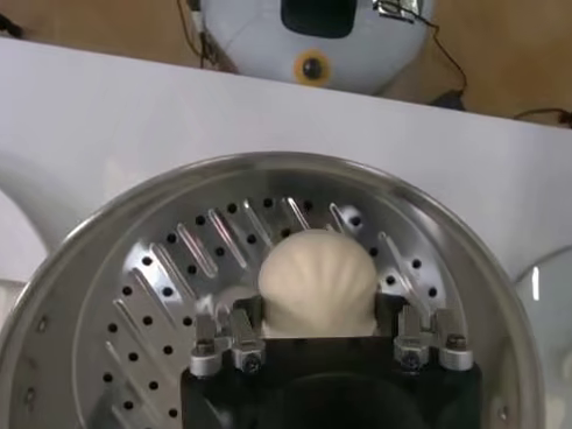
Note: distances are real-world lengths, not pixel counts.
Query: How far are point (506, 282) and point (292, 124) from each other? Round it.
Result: 27 cm
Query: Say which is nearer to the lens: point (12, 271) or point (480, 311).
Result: Point (480, 311)
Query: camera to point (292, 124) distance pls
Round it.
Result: 41 cm
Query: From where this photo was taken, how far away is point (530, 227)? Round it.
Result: 43 cm
